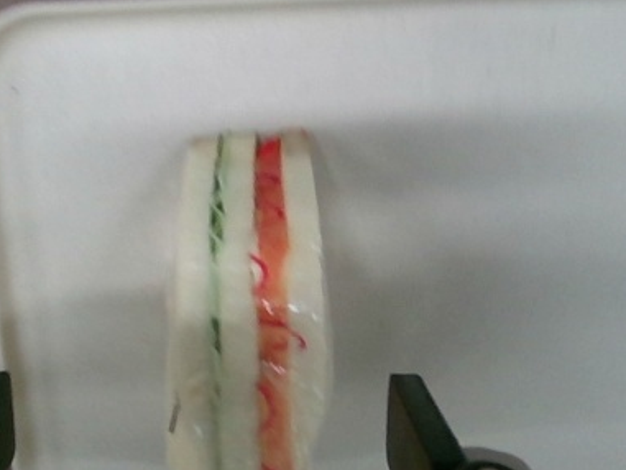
### Is the sandwich within a radius of 2.1cm around the gripper fingertips?
no

